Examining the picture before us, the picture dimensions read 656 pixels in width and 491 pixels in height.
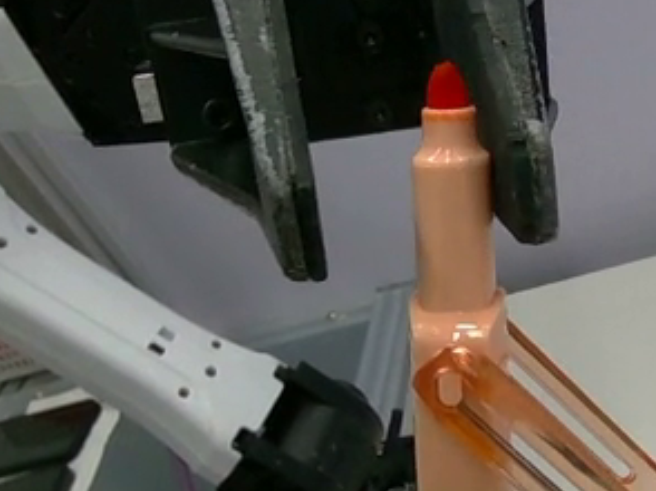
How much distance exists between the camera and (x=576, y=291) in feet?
2.209

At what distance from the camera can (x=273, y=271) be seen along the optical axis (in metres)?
0.802

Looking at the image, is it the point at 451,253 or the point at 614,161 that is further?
the point at 614,161

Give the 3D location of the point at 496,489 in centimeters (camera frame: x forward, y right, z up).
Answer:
(11.3, 2.2, -3.3)

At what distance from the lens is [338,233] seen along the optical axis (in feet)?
2.522

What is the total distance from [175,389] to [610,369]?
0.992 feet

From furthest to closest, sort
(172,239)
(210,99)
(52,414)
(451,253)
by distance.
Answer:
(52,414) > (172,239) > (210,99) > (451,253)

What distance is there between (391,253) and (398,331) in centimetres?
7.4

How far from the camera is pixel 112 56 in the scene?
0.950 feet

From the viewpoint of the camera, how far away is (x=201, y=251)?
80.5 centimetres

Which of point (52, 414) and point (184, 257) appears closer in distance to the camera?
point (184, 257)

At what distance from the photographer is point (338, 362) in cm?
74.7

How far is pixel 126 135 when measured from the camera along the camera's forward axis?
308mm

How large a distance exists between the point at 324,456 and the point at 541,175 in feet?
1.259

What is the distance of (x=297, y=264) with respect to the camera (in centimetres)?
11.0

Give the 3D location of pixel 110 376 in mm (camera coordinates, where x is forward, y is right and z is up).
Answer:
(464, -109, -67)

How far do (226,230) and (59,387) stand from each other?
0.280 meters

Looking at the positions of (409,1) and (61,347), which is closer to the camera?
(409,1)

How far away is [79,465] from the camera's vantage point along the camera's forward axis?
2.623ft

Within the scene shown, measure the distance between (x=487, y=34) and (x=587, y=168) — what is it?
1.958 feet

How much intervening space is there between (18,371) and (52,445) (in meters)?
0.182

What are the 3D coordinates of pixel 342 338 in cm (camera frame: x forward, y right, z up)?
(77.1, 1.3, -8.1)

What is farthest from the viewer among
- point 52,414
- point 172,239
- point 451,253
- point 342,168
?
point 52,414
